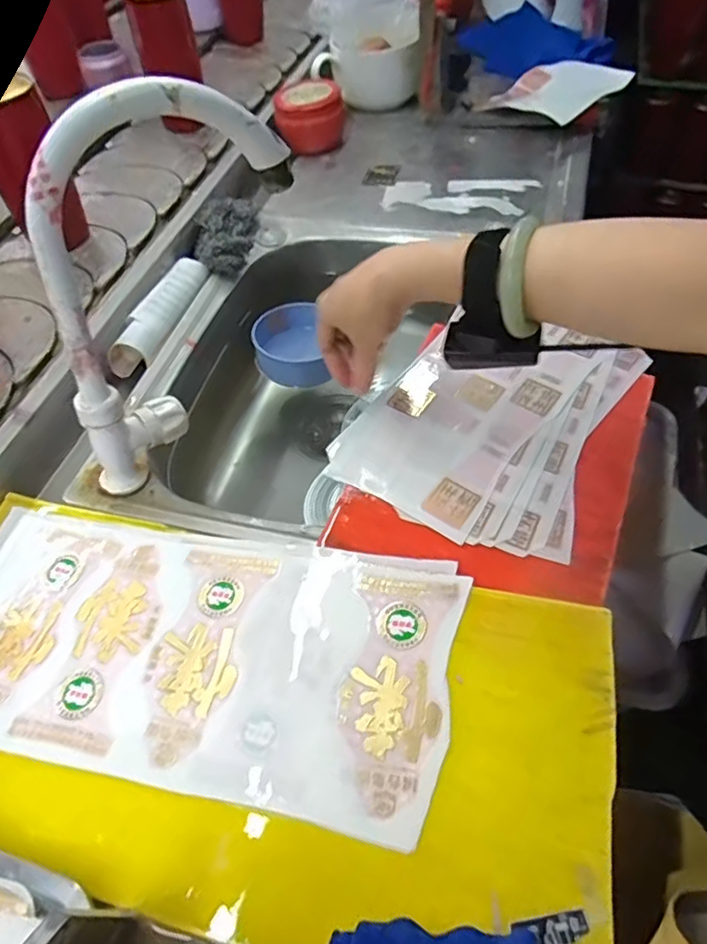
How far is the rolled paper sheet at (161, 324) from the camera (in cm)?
67.0
